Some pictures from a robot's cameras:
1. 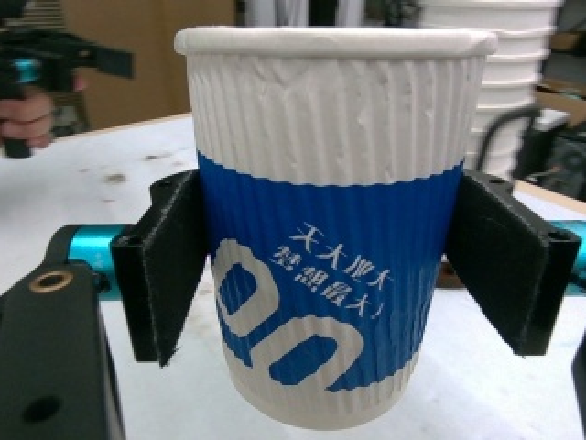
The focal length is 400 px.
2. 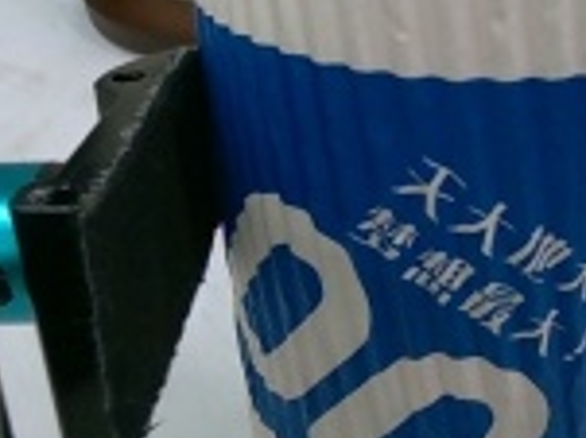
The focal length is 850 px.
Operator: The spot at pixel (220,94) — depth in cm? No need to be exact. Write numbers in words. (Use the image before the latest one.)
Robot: Seven centimetres.
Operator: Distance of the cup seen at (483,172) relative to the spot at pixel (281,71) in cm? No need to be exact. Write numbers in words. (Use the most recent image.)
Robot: Two centimetres.
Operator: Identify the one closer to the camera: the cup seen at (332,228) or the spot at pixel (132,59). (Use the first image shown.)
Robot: The cup seen at (332,228).
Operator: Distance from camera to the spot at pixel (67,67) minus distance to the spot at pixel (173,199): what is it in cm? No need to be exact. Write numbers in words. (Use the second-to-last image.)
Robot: Nineteen centimetres.
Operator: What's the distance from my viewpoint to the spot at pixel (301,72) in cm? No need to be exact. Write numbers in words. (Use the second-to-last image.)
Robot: Six centimetres.
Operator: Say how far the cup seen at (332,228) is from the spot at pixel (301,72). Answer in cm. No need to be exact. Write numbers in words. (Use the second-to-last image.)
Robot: Three centimetres.
